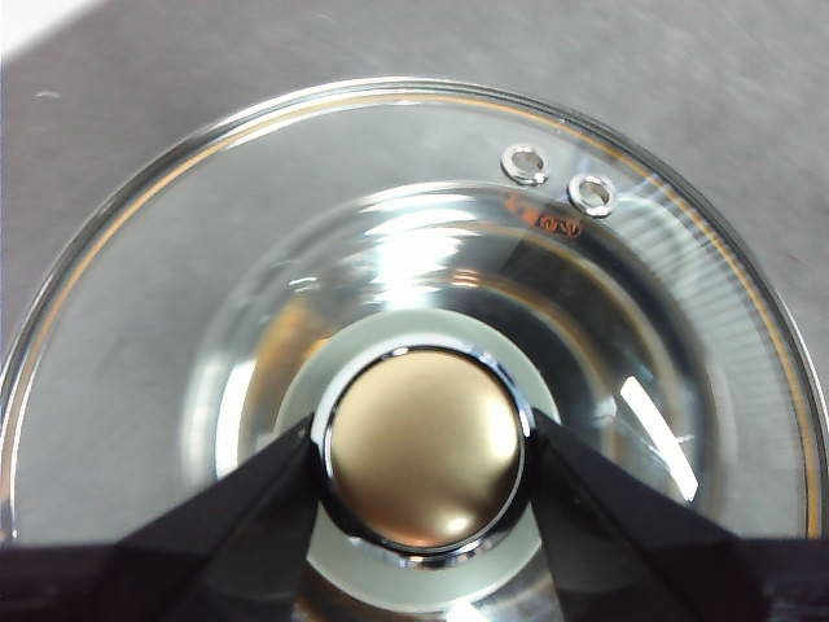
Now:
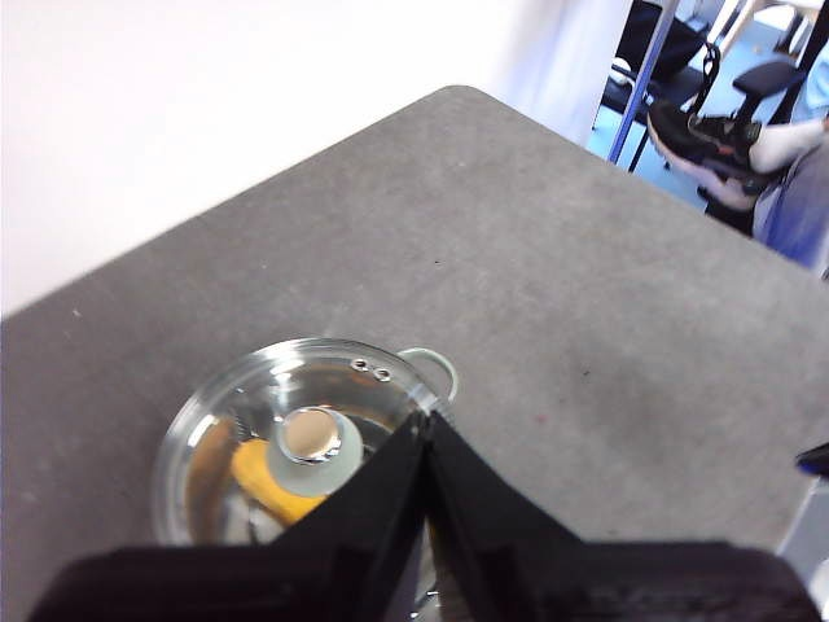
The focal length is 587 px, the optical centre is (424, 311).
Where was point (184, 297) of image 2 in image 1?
[200, 74]
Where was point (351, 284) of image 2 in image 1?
[454, 56]
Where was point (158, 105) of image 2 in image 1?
out of view
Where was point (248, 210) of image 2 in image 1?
out of view
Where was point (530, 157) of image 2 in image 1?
out of view
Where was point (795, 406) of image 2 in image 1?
out of view
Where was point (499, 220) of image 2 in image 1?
out of view
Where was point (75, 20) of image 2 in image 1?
out of view
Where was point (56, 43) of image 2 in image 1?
out of view
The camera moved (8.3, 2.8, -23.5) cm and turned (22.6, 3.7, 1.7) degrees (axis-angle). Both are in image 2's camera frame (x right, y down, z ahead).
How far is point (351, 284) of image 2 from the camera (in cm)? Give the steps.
Same point in image 1: (454, 56)
Lens distortion: small
Without the rotation = (454, 56) rotated by (-22.6, -3.7, -1.7) degrees = (411, 302)
Parallax in x = 411 - 351 = 60 px
Pixels from centre = 411 - 424 = -13 px
Depth = (focal length · move right - pixels from centre · move ahead) / parallax = (587 · 8.3 - (-13) · (-23.5)) / 60 = (4872.1 - 305.5) / 60 = 4566.6 / 60 = 76.1 cm
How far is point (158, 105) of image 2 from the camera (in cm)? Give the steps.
Same point in image 1: out of view, so can't triangulate
Depth by eye ≈ 68.7 cm
